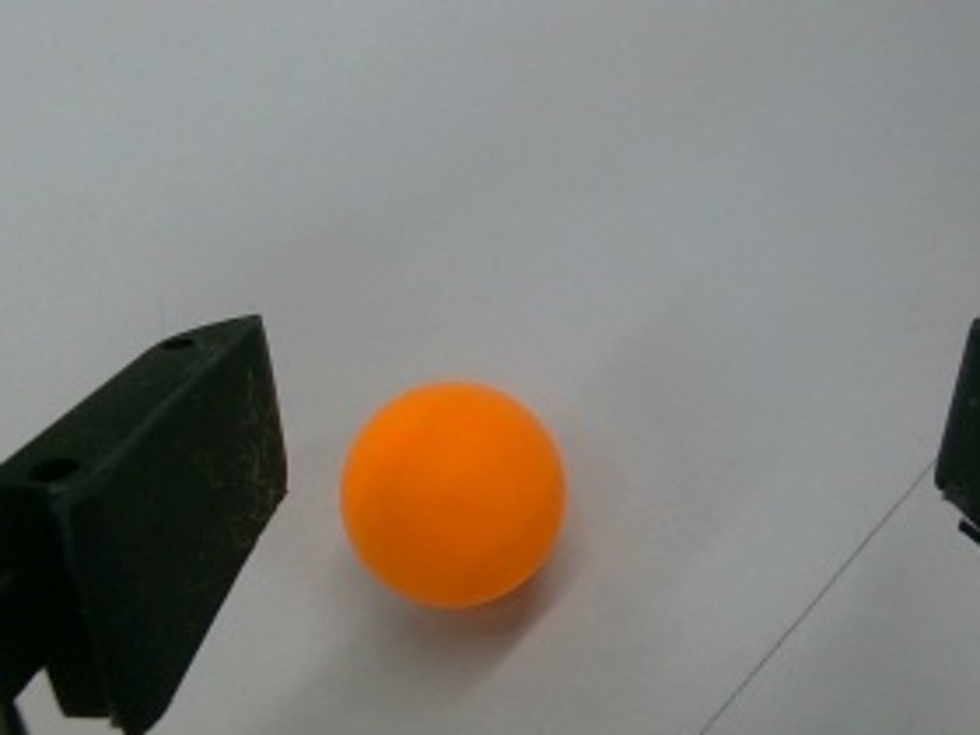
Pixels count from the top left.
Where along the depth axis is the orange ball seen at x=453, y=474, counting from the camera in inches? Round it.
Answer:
5
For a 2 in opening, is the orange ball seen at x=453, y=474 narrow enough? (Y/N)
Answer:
Y.
